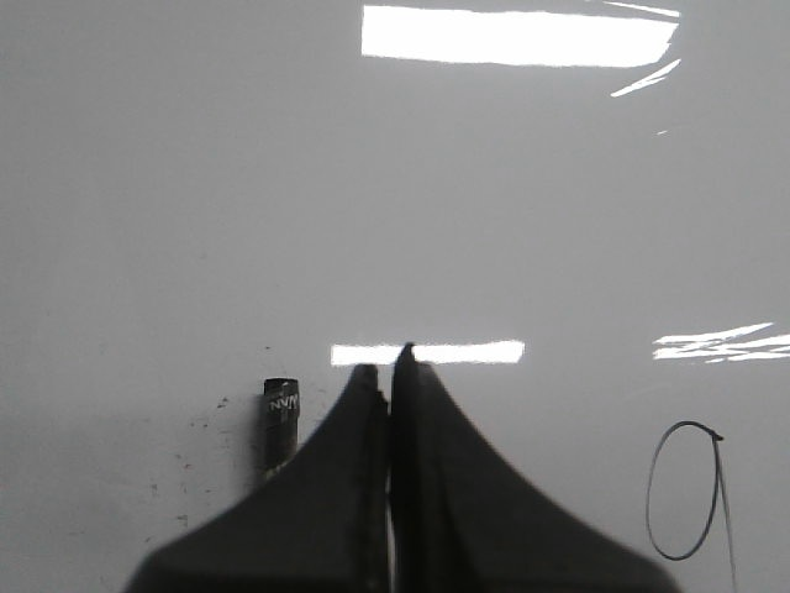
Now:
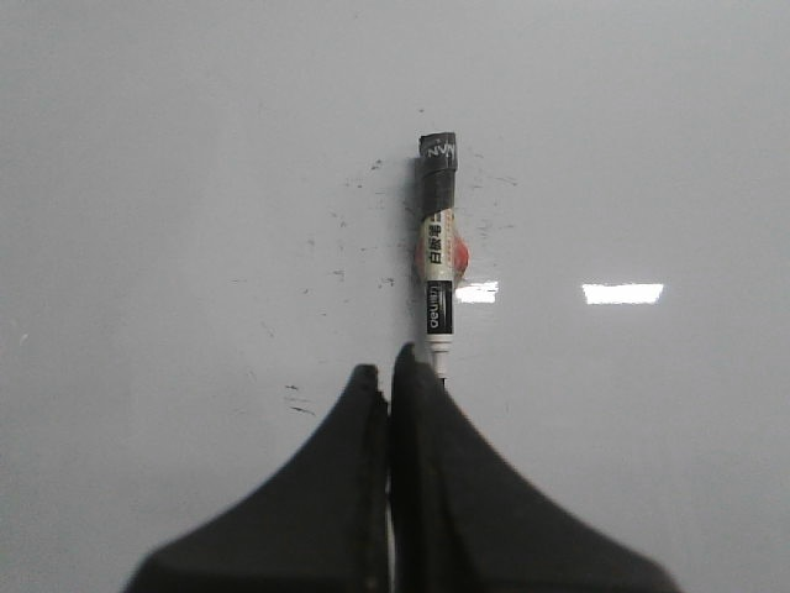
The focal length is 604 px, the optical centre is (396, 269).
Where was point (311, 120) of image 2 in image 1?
[157, 360]
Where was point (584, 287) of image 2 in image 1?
hidden
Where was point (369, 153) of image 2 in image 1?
[216, 392]
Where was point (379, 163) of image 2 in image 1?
[225, 401]
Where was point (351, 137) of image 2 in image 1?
[197, 377]
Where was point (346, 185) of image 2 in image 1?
[191, 426]
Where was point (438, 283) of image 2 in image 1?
hidden
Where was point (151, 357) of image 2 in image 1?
out of view
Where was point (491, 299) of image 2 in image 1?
hidden
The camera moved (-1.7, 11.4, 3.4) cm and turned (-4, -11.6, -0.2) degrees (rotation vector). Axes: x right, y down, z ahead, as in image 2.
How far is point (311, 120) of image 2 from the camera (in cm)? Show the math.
Same point in image 1: (157, 360)
Lens distortion: small
With the camera's turn undone = (157, 360) rotated by (4, 11.6, 0.2) degrees = (291, 313)
Parallax in y = 313 - 120 = 193 px
Pixels from centre = 313 - 269 = 44 px
Depth = (focal length * move down - pixels from centre * move ahead) / parallax = (604 * 11.4 - 44 * 3.4) / 193 = (6885.6 - 149.6) / 193 = 6736 / 193 = 34.9 cm
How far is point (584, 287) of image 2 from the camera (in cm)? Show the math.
Same point in image 1: hidden, so can't triangulate
Estimated depth: about 34.0 cm
